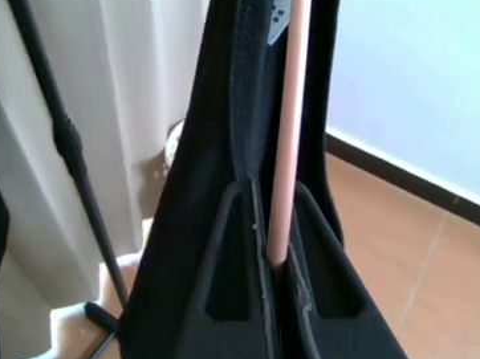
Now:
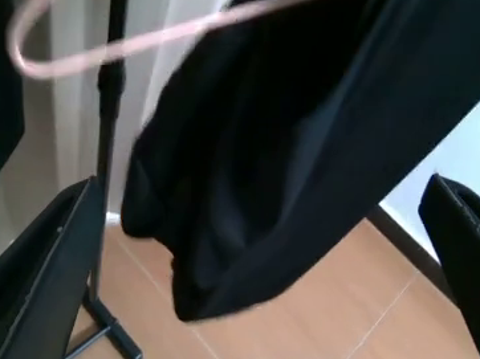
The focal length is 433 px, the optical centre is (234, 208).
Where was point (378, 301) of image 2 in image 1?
[415, 253]
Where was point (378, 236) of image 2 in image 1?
[396, 190]
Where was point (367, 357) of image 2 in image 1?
[421, 311]
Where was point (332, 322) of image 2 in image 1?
[375, 288]
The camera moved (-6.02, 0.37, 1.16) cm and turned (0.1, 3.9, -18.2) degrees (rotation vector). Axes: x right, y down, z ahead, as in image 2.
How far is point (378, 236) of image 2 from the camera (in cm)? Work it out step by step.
In image 1: (396, 190)
Lens distortion: small
Without the rotation = (396, 190) rotated by (-0.1, -3.9, 18.2) degrees = (361, 237)
Disparity in x = 361 − 378 = -17 px
Pixels from centre = 361 − 234 = 127 px
Depth = (focal length × move right − pixels from centre × move ahead) / disparity = (433 × (-6.02) − 127 × 1.16) / (-17) = (-2606.66 − 147.32) / (-17) = -2753.98 / (-17) = 162.0 cm
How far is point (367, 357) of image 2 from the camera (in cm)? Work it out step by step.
In image 1: (421, 311)
Lens distortion: small
Without the rotation = (421, 311) rotated by (-0.1, -3.9, 18.2) degrees = (347, 357)
Disparity in x = 347 − 367 = -20 px
Pixels from centre = 347 − 234 = 113 px
Depth = (focal length × move right − pixels from centre × move ahead) / disparity = (433 × (-6.02) − 113 × 1.16) / (-20) = (-2606.66 − 131.08) / (-20) = -2737.74 / (-20) = 136.9 cm
